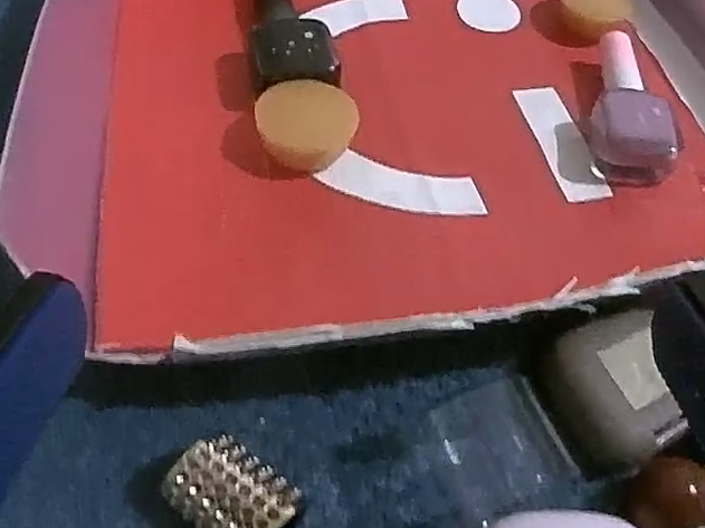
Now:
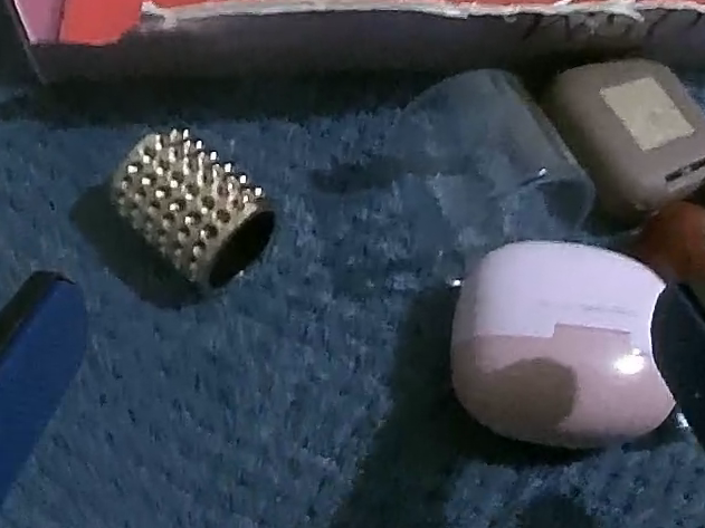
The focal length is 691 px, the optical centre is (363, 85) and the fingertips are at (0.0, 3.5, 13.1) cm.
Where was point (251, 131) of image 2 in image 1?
[280, 408]
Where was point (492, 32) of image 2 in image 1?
[496, 328]
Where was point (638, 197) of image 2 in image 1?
[628, 452]
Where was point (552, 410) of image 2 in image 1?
out of view
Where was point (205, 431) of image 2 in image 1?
out of view
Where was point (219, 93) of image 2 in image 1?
[247, 368]
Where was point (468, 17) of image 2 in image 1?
[474, 326]
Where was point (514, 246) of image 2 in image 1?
[512, 521]
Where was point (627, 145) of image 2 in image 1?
[620, 405]
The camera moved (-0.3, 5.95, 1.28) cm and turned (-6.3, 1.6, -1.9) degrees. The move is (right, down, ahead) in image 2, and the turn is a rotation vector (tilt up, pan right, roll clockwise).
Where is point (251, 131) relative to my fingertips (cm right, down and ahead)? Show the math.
Match in image 1: (280, 408)
Lens distortion: too large to triangulate
Depth ~ 17.6 cm
Right of the camera = (x - centre x) * depth / focal length = (251 - 363) * 17.6 / 691 = -2.9 cm
Down from the camera = (y - centre y) * depth / focal length = (131 - 85) * 17.6 / 691 = 1.2 cm
Offset = (right, down, depth) - fingertips = (-2.9, 1.2, 17.6) - (0.0, 3.5, 13.1) = (-2.9, -2.3, 4.5) cm
Between the fingers? no
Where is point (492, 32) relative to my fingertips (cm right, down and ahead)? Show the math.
Match in image 1: (496, 328)
Lens distortion: significant, but it mostly cancels in the depth
With the camera's turn undone = (496, 328) rotated by (6.3, -1.6, 1.9) degrees = (466, 248)
Shift in y = 248 - 32 = 216 px
Pixels from centre = 248 - 85 = 163 px
Depth = (focal length * move down - pixels from centre * move ahead) / shift = (691 * 5.95 - 163 * 1.28) / 216 = (4111.45 - 208.64) / 216 = 3902.81 / 216 = 18.1 cm
Right of the camera = (x - centre x) * depth / focal length = (492 - 363) * 18.1 / 691 = 3.4 cm
Down from the camera = (y - centre y) * depth / focal length = (32 - 85) * 18.1 / 691 = -1.4 cm
Offset = (right, down, depth) - fingertips = (3.4, -1.4, 18.1) - (0.0, 3.5, 13.1) = (3.4, -4.9, 5.0) cm
Between the fingers? no
